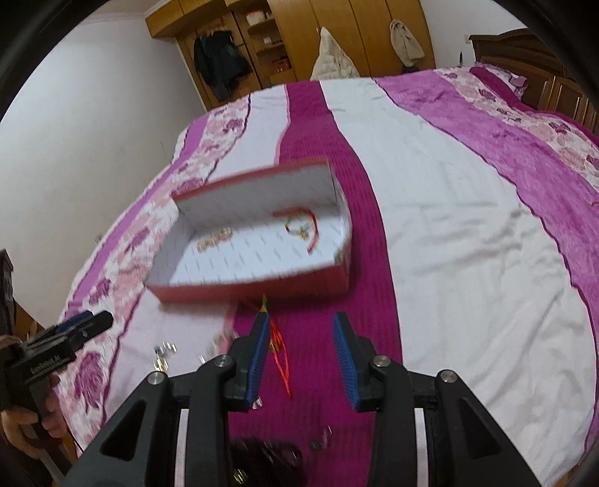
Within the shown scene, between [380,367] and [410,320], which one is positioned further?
[410,320]

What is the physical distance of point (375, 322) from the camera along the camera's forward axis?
0.203 metres

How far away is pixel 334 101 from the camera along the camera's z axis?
847mm

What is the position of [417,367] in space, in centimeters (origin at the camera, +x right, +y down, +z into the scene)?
(10.0, 9.1, 16.2)

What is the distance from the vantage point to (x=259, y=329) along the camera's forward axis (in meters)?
0.100

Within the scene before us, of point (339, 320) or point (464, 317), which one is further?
point (464, 317)

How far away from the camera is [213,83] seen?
217.2 cm

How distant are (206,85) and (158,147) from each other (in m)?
1.359

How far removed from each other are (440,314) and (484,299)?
0.183 feet

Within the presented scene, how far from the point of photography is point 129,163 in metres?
1.470

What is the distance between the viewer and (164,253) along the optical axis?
319 millimetres

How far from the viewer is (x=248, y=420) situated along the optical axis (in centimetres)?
16.8

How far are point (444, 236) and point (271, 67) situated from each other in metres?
2.995

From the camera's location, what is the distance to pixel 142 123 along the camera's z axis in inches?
60.86

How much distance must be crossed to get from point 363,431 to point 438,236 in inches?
8.90

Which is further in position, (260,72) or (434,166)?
(260,72)

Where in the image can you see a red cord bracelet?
(279, 350)

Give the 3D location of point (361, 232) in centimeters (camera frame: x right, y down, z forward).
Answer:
(8.0, -3.6, 28.6)
